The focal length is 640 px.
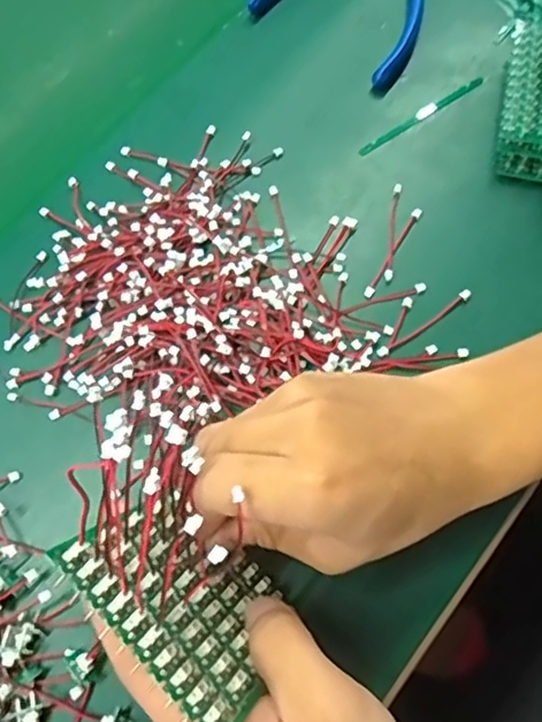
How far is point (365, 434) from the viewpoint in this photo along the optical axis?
22.5 cm

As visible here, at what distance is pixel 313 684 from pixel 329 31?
353mm

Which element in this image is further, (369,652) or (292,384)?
(369,652)

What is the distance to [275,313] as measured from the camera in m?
0.322

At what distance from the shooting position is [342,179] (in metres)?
0.356

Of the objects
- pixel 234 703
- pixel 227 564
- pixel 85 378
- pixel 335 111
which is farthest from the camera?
pixel 335 111

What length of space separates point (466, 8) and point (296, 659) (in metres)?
0.381

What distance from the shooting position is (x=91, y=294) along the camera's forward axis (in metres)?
0.337

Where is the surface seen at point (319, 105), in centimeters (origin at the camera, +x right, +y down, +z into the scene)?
(2.9, -15.1, 37.3)

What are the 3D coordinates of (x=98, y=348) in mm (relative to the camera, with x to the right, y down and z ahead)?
(-88, -7, 331)

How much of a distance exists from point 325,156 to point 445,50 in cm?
10.4

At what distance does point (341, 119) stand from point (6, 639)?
31.6 cm

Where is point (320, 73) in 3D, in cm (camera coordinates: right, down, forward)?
(3.0, -17.2, 37.8)

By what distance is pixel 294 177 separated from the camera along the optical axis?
0.358m

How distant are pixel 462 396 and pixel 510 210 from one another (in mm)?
145

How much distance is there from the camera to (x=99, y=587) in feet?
0.703

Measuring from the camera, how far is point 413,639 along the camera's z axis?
28.5 centimetres

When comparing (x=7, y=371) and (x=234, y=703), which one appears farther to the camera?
(x=7, y=371)

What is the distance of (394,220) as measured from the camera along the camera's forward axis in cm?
34.5

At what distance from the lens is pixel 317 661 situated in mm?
225

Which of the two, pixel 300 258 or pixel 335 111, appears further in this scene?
pixel 335 111

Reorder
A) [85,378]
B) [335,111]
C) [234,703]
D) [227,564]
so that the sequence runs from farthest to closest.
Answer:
[335,111], [85,378], [227,564], [234,703]

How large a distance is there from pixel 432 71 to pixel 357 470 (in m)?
0.272
